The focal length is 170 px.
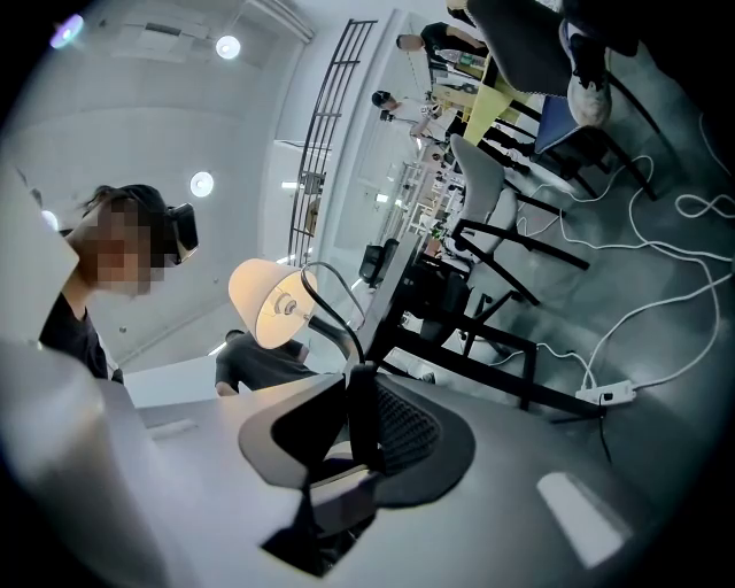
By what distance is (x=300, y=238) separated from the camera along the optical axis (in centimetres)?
405.2

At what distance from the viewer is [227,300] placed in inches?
191.43

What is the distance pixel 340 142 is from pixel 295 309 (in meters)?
3.33

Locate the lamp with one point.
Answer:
[267,301]

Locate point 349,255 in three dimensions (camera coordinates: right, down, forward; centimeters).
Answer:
(-28.5, -70.4, 347.5)

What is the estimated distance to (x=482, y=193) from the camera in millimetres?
541

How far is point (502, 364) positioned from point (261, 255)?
6.04 metres

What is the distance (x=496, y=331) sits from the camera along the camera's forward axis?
2.007 ft

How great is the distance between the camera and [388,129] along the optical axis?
2893mm

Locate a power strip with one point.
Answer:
[610, 394]

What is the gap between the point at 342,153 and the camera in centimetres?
259.0

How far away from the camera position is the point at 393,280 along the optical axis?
0.593 feet

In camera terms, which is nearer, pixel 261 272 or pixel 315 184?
pixel 261 272

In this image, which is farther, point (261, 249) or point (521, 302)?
point (261, 249)

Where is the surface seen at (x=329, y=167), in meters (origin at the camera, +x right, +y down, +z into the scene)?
(-0.627, -2.230, 2.735)

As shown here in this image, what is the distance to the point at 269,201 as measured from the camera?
4485mm

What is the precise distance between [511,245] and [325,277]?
139.05 inches

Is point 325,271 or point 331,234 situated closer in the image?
point 331,234

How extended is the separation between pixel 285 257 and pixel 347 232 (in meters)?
3.51
